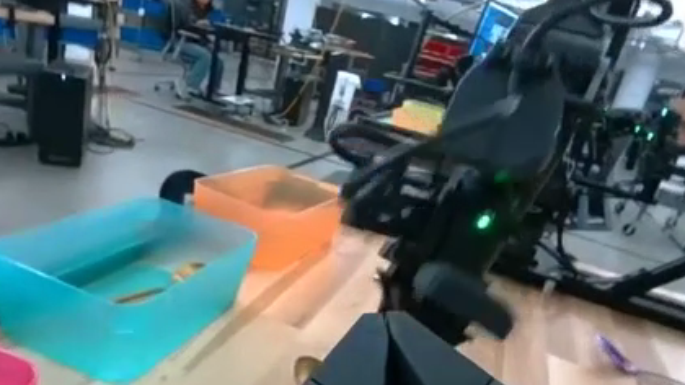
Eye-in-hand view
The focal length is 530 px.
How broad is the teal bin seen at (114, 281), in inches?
approximately 7.2 inches
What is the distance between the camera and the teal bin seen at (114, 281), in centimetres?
approximately 47.0 centimetres
